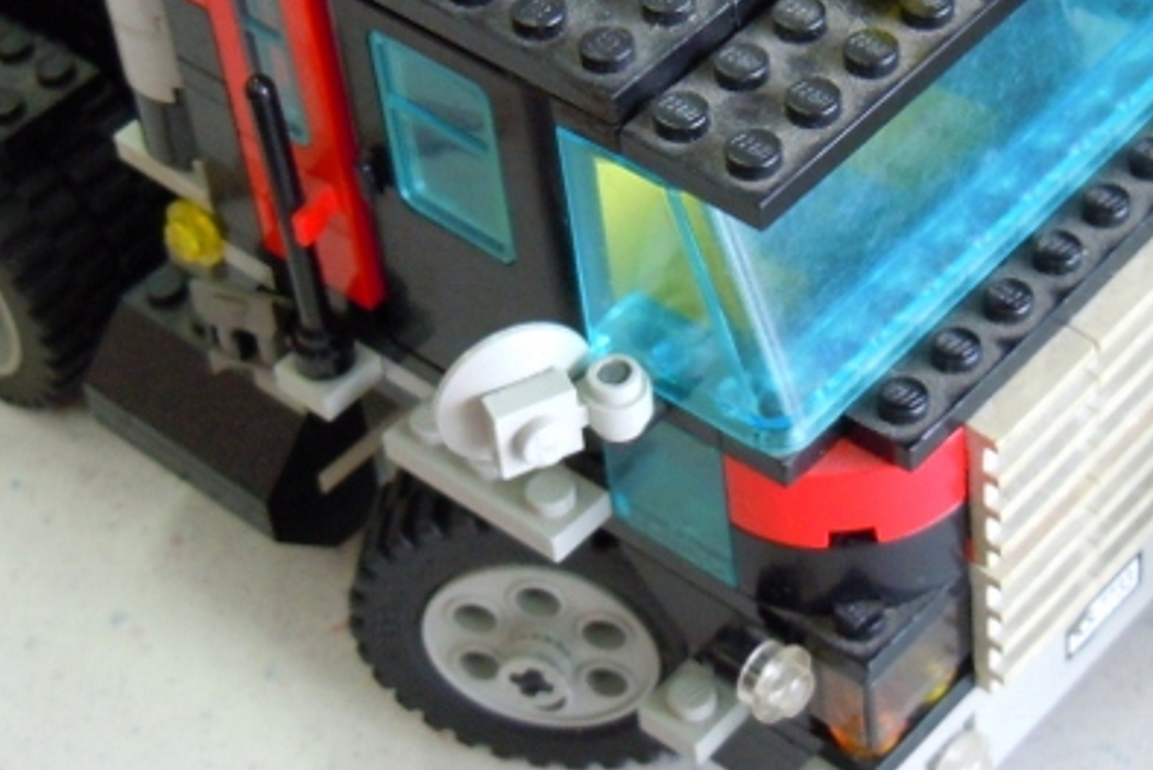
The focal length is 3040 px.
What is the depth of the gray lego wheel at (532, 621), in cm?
32.5
